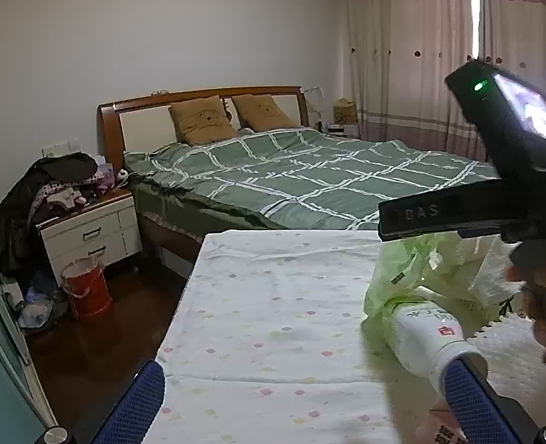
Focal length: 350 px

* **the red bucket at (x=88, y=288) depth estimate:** 5 ft
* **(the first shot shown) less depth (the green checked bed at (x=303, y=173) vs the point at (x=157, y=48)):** the green checked bed at (x=303, y=173)
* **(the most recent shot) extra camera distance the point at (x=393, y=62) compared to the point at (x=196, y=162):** 3 ft
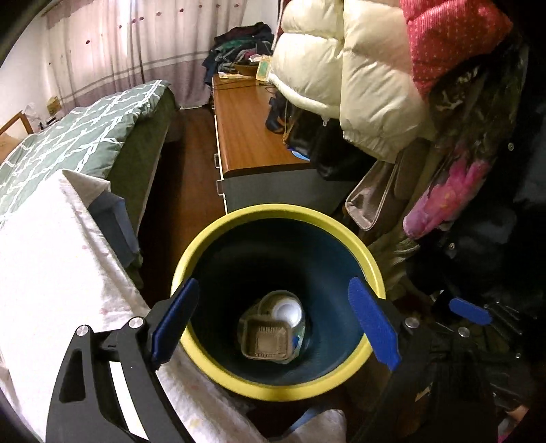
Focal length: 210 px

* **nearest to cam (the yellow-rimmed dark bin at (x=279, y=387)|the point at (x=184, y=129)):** the yellow-rimmed dark bin at (x=279, y=387)
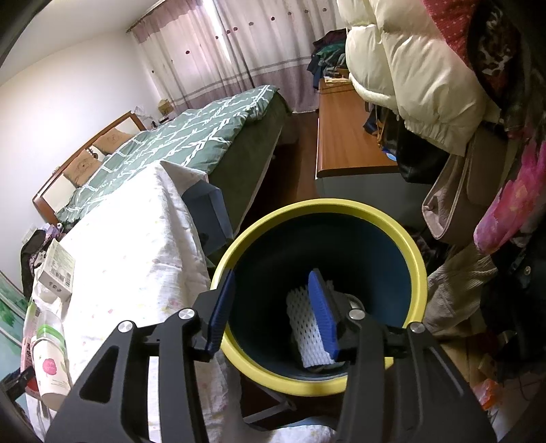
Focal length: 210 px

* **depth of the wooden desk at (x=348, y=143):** 2 ft
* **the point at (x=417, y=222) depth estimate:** 2 ft
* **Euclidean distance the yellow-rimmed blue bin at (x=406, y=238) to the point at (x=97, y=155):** 9 ft
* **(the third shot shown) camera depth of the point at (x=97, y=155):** 6 ft
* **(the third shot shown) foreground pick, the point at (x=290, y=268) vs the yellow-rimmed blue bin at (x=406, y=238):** the yellow-rimmed blue bin at (x=406, y=238)
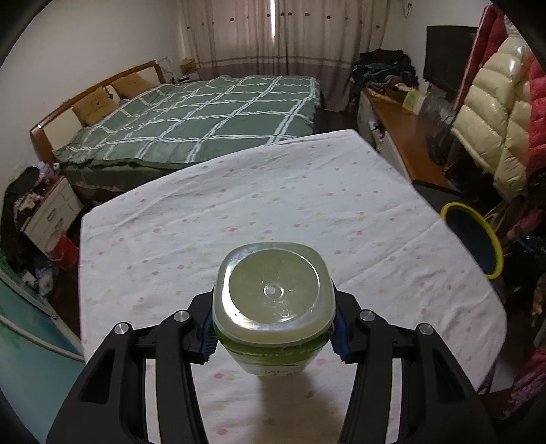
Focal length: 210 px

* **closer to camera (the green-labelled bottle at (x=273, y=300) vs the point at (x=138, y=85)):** the green-labelled bottle at (x=273, y=300)
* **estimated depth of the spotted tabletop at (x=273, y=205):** 1 ft
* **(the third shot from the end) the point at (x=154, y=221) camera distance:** 4 ft
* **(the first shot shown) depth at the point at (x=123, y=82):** 7 ft
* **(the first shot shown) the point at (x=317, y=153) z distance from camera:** 7 ft
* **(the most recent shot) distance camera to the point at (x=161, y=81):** 7 ft
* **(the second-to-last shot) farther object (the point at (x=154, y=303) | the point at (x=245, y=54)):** the point at (x=245, y=54)
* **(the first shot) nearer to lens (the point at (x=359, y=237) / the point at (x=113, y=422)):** the point at (x=113, y=422)
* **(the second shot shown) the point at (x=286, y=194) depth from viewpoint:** 2 ft
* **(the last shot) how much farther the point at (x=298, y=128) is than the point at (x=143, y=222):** 2 ft
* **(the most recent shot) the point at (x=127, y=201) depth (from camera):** 1 ft
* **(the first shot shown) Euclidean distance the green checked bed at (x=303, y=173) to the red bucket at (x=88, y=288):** 4 ft
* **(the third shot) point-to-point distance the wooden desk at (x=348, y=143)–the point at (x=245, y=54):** 8 ft
